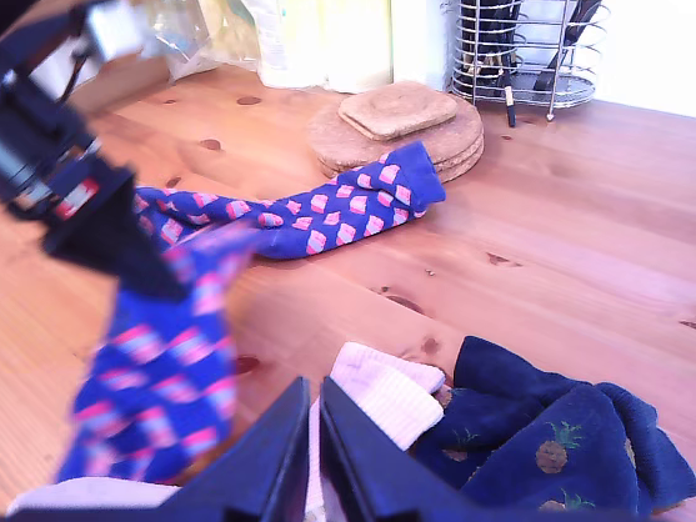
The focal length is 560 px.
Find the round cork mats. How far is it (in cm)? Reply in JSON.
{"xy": [348, 144], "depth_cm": 57.9}
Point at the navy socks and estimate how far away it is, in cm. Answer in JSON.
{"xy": [557, 437], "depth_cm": 27.7}
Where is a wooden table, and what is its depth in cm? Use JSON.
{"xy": [547, 224], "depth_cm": 48.7}
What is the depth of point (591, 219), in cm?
48.7
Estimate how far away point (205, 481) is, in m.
0.086
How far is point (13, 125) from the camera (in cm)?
26.4
